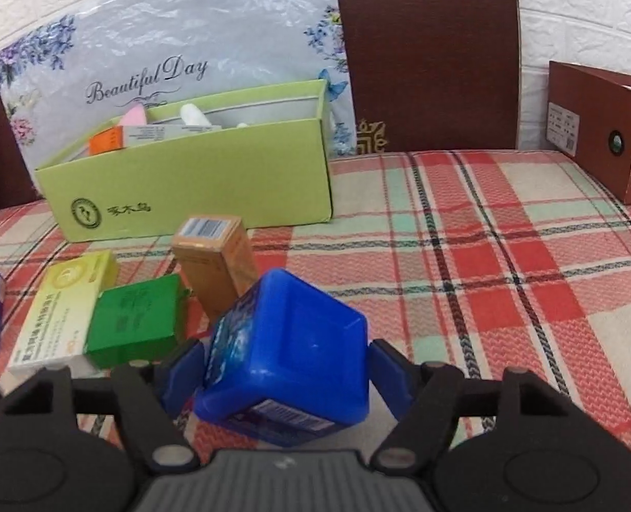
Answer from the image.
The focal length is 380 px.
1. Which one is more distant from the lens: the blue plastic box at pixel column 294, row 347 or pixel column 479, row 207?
pixel column 479, row 207
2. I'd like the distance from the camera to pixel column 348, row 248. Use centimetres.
28.1
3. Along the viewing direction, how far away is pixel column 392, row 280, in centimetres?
25.0
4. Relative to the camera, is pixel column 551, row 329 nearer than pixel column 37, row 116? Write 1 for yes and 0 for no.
1
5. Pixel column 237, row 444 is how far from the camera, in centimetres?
15.8
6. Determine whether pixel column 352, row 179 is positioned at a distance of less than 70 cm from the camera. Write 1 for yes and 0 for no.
1
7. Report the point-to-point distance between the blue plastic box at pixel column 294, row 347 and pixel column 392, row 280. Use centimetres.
14.6
